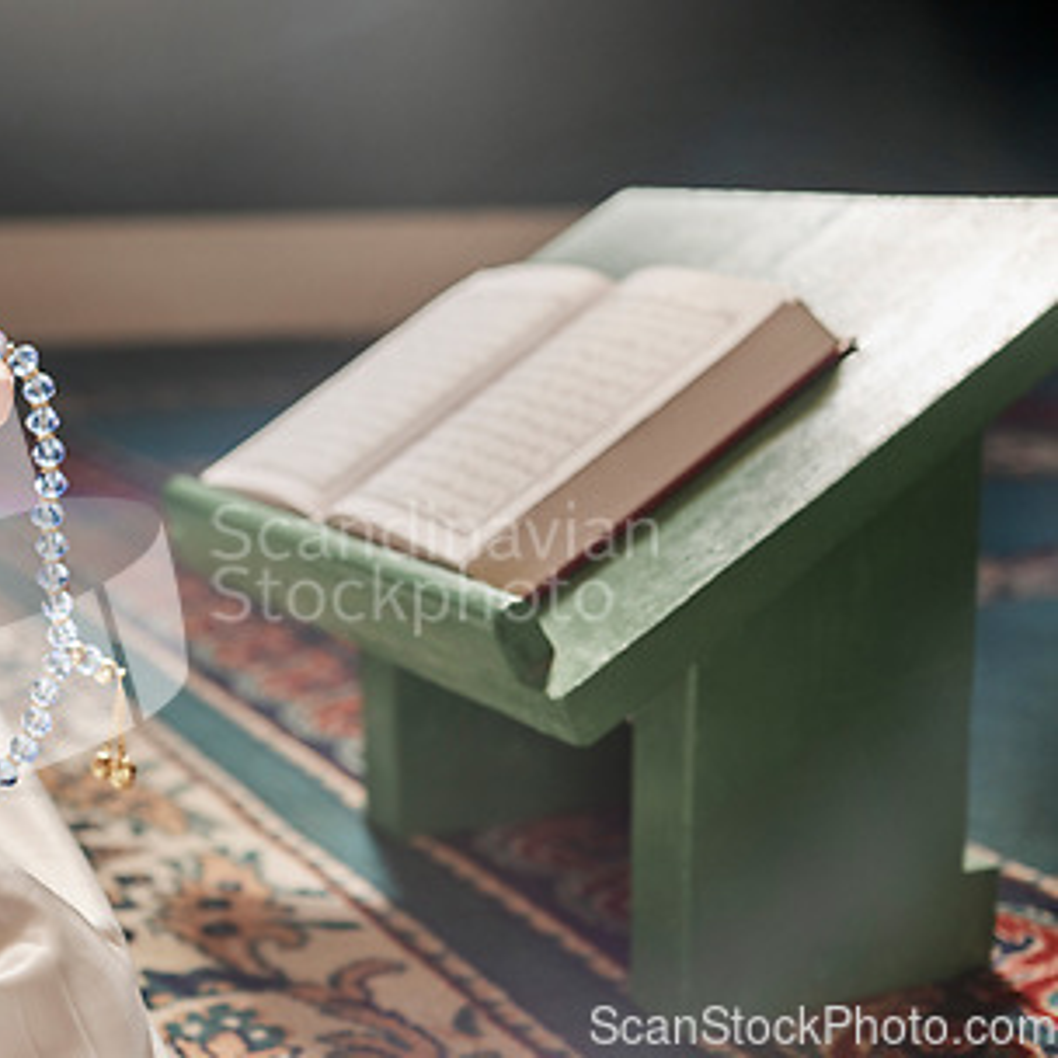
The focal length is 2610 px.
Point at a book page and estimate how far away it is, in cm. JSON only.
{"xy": [555, 412], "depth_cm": 110.1}
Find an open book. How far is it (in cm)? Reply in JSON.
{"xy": [530, 412], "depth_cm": 111.4}
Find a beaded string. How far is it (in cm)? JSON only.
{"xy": [53, 610], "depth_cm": 87.5}
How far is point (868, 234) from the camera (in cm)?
115.2
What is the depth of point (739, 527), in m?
1.00
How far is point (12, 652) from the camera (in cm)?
90.7
